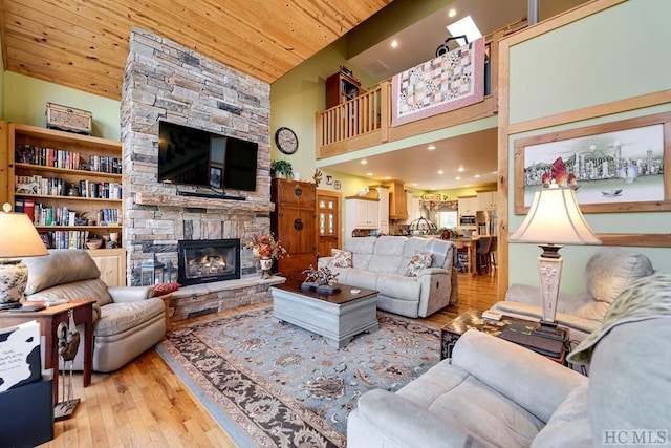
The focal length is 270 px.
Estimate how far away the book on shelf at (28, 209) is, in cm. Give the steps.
Edges: (32, 199), (32, 223)
Actual size ≈ 27.2 cm
Size in the image = 223 − 199 = 24 px
Distance from the camera = focal length × actual size / size in the image = 270 × 27.2 / 24 = 306.0 cm
